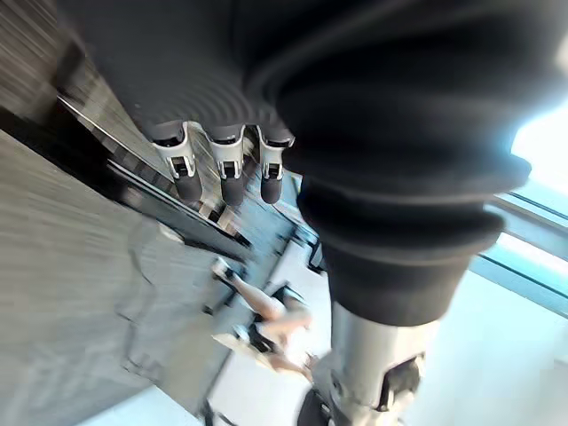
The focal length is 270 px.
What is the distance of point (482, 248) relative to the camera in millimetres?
68

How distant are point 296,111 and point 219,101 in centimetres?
2.3

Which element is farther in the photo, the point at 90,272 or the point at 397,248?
the point at 90,272

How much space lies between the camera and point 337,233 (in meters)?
0.07

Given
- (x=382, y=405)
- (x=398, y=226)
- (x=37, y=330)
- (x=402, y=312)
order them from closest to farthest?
(x=398, y=226) < (x=402, y=312) < (x=382, y=405) < (x=37, y=330)

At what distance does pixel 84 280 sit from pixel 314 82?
1.45 meters

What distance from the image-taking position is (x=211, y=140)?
117mm

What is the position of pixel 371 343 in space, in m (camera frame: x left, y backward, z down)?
(-0.046, -0.154, 0.070)

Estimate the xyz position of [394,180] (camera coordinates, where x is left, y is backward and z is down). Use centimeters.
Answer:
(-2.2, -5.6, -0.8)

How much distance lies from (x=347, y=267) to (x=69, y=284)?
1.37m

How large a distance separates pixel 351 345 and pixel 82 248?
125.9 cm

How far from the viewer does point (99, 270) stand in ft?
3.99

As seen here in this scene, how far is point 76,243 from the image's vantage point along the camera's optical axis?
1.04 metres

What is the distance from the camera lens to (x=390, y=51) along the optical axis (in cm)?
4.7

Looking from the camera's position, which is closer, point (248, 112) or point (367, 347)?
point (248, 112)

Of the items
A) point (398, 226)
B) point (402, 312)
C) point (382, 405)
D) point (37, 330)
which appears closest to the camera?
point (398, 226)

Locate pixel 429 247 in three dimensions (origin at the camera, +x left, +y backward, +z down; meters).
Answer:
(-0.034, -0.067, 0.007)

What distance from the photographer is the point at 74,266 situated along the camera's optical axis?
1075mm

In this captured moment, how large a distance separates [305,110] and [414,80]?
0.02m

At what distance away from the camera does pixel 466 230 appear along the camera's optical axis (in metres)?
0.07

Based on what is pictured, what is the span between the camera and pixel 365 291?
12.9cm

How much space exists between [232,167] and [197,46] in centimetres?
10.6

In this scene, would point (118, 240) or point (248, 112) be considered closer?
point (248, 112)
